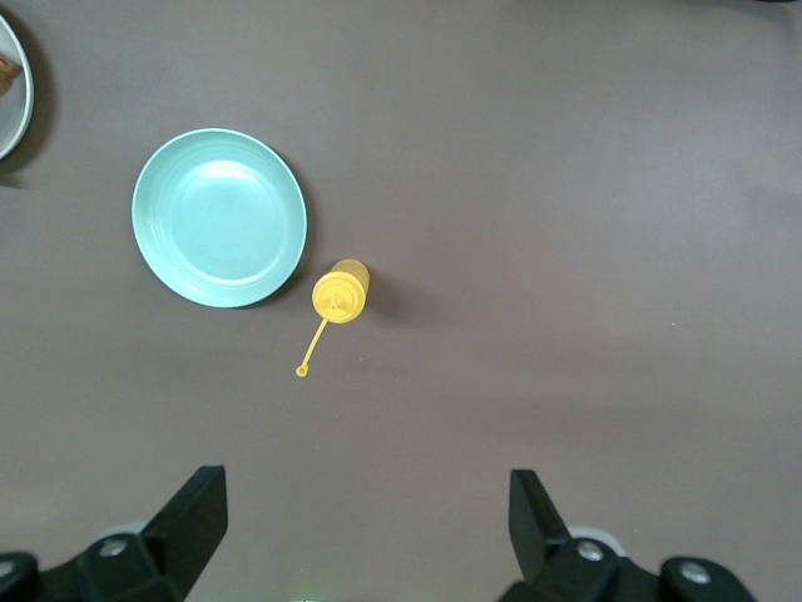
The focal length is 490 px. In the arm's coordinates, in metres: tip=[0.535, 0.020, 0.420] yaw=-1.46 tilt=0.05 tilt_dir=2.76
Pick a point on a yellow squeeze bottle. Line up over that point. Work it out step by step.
Yellow squeeze bottle: pixel (341, 291)
Going straight down, the gripper lands at: (400, 295)
Offset right in the picture ~ -0.048 m
Offset up in the picture ~ 0.027 m
Picture right, in the arm's axes = (cos(yaw), sin(yaw)) = (cos(-1.46), sin(-1.46)) = (0.111, -0.994)
Picture up, in the arm's axes = (-sin(yaw), cos(yaw)) = (0.994, 0.111)
Move = offset right * picture right + offset up * picture up = -0.048 * (0.111, -0.994) + 0.027 * (0.994, 0.111) = (0.022, 0.051) m
Goal = tip + move = (0.535, 0.020) + (0.022, 0.051) = (0.557, 0.071) m
Length of the move = sqrt(0.022**2 + 0.051**2) = 0.056 m
Lined up before the move (within 0.02 m)? 0.056 >= 0.02, so no
